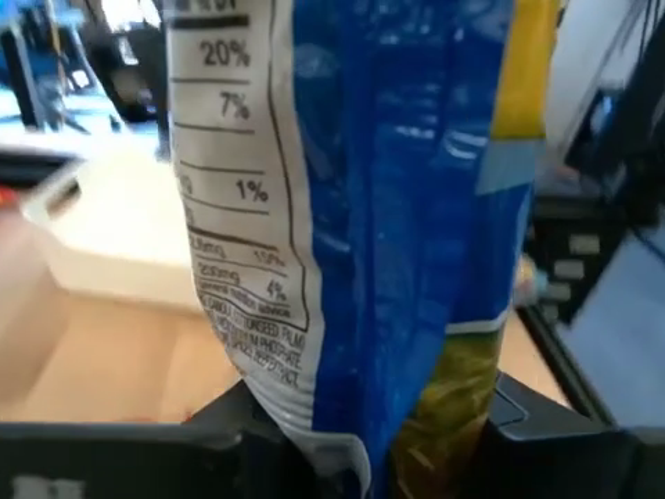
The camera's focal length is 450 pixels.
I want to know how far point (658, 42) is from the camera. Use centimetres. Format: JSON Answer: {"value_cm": 244.4}
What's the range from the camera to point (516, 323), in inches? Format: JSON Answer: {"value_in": 17.9}
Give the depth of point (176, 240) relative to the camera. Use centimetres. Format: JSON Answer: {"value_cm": 48.4}
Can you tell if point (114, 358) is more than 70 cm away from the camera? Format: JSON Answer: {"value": false}
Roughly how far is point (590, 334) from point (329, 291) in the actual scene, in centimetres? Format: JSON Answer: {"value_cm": 200.2}
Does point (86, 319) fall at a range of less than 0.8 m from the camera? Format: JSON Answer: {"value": true}
